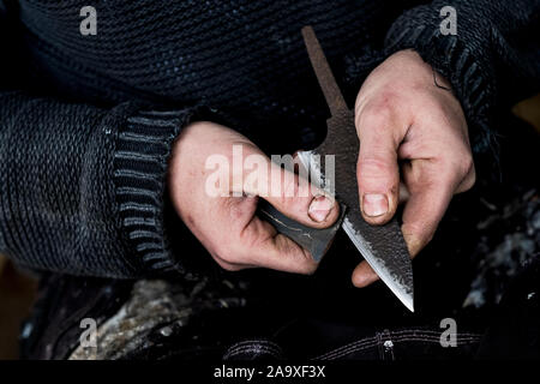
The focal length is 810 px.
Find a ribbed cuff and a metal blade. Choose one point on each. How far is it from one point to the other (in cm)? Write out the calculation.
Ribbed cuff: at (148, 181), depth ≈ 52.2 cm
Metal blade: at (371, 237), depth ≈ 48.7 cm
Gap in the image plane ≈ 14.3 cm
Depth gap = 52.2 - 48.7 = 3.5 cm
Straight-line distance = sqrt(gap in the image plane^2 + depth gap^2) = sqrt(14.3^2 + 3.5^2) = 14.7 cm
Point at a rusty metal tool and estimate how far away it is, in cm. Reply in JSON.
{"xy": [347, 195], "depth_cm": 49.5}
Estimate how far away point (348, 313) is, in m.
0.58
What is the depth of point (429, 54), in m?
0.54
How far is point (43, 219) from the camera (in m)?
0.56
